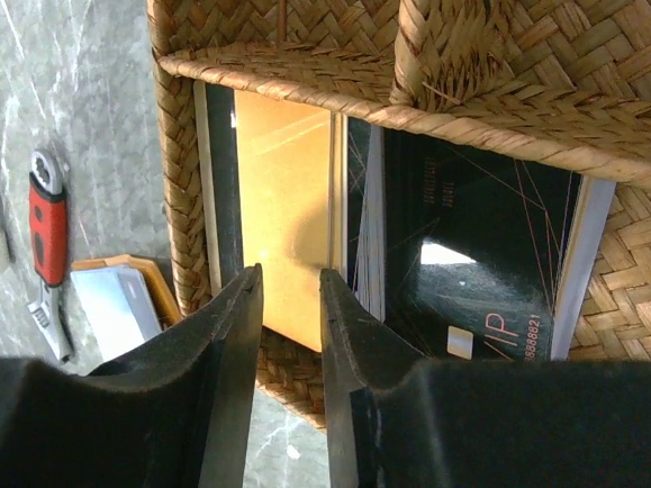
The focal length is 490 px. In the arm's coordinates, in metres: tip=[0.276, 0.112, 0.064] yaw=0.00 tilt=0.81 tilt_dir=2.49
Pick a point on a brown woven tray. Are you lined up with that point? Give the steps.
Brown woven tray: pixel (576, 60)
Where the gripper would land if lowered vertically: (307, 266)
Offset right in the image ≈ 0.056 m
Offset up in the image ≈ 0.063 m
Image right, in the arm's axes = (cos(yaw), sin(yaw)) = (cos(0.00), sin(0.00)) = (1.000, 0.000)
Image up, in the arm's axes = (-sin(yaw), cos(yaw)) = (0.000, 1.000)
Move = offset right × image right + offset up × image up = 0.056 × (1.000, 0.000) + 0.063 × (0.000, 1.000) = (0.056, 0.063) m
Goal = tip + move = (0.276, 0.112) + (0.056, 0.063) = (0.332, 0.175) m
Distance to move = √(0.056² + 0.063²) = 0.084 m
Lined up (within 0.02 m)? 0.084 ≥ 0.02, so no
